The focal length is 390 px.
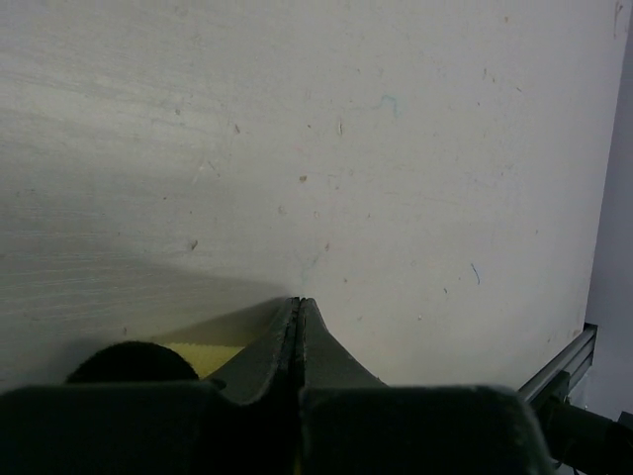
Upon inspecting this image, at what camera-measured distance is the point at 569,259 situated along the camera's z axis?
474 millimetres

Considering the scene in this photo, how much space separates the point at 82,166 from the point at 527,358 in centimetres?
43.4

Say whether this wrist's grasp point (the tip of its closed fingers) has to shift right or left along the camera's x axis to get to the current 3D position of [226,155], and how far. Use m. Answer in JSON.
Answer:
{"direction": "left", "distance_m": 0.023}

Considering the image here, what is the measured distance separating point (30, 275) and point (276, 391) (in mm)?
67

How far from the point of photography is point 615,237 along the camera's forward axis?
610mm

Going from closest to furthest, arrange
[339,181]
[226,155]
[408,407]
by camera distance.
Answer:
[408,407] → [226,155] → [339,181]

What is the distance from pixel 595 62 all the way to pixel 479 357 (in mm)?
384

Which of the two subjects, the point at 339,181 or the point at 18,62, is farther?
the point at 339,181

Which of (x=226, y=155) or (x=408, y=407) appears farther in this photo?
(x=226, y=155)

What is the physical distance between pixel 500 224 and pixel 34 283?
0.29m

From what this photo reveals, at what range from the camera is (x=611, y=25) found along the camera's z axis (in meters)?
0.47

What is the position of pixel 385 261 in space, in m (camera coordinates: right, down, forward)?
(0.031, 0.011, 0.194)

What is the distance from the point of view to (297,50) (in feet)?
0.46

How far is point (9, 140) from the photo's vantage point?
85 mm

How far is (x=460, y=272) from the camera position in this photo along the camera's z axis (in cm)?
25.8

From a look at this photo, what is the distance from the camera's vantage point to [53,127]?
9.1cm

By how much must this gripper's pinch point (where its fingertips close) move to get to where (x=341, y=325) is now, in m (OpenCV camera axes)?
(0.017, 0.014, 0.028)

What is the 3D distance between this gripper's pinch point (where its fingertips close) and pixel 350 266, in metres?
0.04

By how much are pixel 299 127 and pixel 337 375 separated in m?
0.10

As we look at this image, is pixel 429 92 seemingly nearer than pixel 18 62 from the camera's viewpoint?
No

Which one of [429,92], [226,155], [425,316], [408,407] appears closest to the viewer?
[408,407]

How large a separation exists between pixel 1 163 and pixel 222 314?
72 millimetres

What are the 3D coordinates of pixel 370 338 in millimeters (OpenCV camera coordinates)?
(24, 49, 194)

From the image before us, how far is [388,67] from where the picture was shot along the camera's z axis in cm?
17.7

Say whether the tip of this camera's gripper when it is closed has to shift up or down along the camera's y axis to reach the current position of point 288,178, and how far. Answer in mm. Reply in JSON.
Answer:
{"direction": "up", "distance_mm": 47}

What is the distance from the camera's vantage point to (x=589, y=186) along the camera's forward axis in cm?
50.4

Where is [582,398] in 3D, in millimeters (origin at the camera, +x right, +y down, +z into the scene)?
(423, 257, 622)
